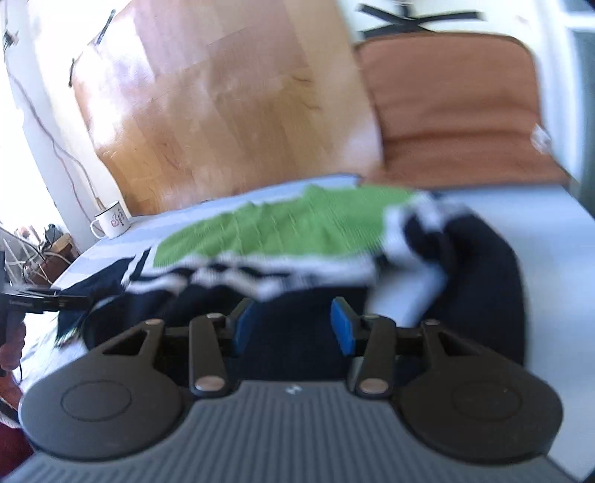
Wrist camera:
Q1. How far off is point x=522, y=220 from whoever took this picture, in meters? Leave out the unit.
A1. 0.182

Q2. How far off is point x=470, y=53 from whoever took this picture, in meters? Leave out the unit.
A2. 0.267

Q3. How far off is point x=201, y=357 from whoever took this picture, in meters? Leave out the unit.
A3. 0.066

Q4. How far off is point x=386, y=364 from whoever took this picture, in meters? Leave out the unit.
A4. 0.063

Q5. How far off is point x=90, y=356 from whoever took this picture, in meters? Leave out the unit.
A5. 0.056

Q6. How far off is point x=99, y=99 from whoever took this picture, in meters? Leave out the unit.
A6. 0.504

